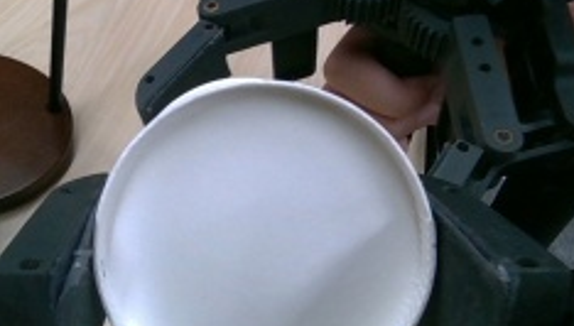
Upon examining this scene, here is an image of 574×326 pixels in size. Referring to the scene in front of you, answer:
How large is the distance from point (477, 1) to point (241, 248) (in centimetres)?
12.4

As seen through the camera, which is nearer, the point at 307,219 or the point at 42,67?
the point at 307,219

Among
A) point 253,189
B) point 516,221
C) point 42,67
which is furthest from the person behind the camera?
point 516,221

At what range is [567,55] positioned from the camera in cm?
15.9

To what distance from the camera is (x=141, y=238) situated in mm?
83

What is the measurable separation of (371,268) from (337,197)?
1.3cm

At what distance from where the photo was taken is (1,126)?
0.250 metres

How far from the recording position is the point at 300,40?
19.5cm

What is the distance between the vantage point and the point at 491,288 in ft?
0.246

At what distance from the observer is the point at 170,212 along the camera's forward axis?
8.3 cm

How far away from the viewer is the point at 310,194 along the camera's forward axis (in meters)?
0.086

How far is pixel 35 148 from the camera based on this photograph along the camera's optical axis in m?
0.248

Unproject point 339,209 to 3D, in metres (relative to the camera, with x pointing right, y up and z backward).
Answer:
(0.008, -0.007, -0.087)

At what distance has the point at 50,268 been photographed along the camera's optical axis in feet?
0.216

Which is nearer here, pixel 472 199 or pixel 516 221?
pixel 472 199

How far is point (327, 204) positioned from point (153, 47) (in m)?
0.285

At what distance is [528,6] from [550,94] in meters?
0.033

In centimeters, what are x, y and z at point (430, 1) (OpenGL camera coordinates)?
(4.3, 5.0, -17.5)

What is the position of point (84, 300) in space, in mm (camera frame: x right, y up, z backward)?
(-30, -21, -76)

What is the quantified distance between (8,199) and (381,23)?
17.5 centimetres

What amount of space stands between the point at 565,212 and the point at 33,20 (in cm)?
45.2

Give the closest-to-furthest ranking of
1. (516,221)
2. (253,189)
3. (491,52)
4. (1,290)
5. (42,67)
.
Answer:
1. (1,290)
2. (253,189)
3. (491,52)
4. (42,67)
5. (516,221)
